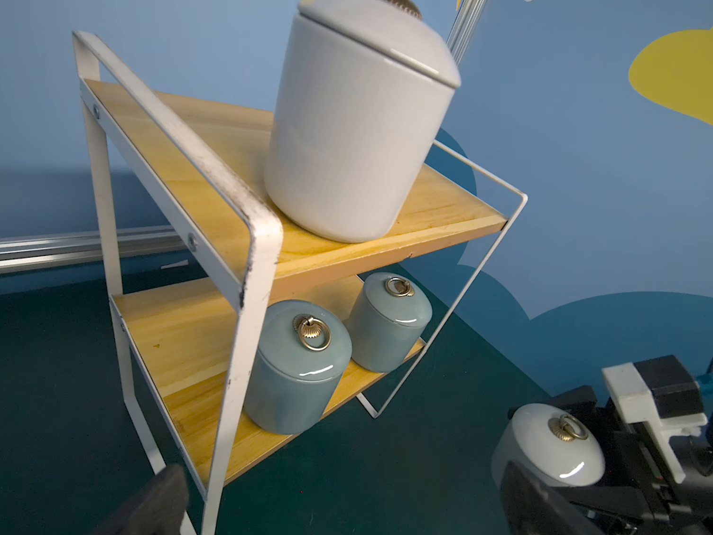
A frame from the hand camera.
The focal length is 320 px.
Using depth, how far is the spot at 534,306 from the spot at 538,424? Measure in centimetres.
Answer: 53 centimetres
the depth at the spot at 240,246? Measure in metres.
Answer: 0.12 metres
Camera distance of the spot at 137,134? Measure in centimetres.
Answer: 16 centimetres
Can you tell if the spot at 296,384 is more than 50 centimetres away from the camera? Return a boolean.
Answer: False
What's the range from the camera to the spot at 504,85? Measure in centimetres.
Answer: 72 centimetres
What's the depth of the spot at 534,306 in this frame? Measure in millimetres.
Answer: 757 millimetres
